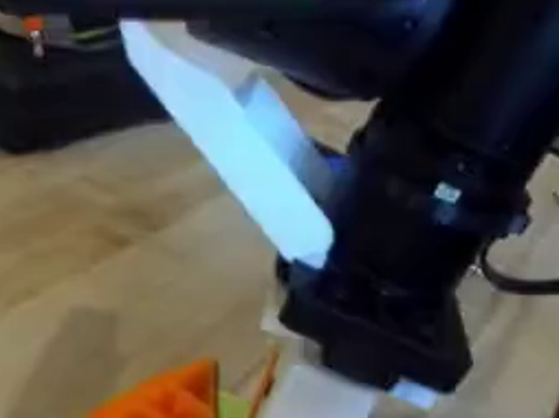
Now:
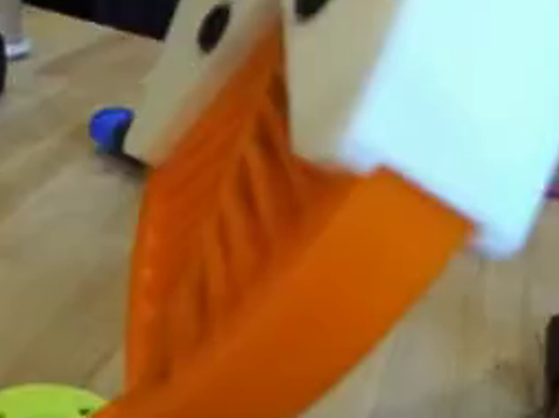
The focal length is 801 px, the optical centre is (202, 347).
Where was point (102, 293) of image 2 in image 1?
[261, 306]
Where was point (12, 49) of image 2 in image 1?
hidden
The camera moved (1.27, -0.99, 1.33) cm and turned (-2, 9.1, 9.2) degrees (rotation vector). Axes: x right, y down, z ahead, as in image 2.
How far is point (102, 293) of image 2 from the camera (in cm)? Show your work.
Same point in image 1: (261, 306)
Lens distortion: small
Without the rotation = (261, 306) rotated by (2, -9.1, -9.2) degrees = (124, 279)
Shift in x = 124 − 102 = 22 px
Pixels from centre = 124 − 202 = -78 px
Depth = (focal length × move right − pixels from centre × move ahead) / shift = (801 × 1.27 − (-78) × 1.33) / 22 = (1017.27 − (-103.74)) / 22 = 1121.01 / 22 = 51.0 cm
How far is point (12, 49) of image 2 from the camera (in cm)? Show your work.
Same point in image 1: hidden, so can't triangulate
Depth by eye ≈ 81.7 cm
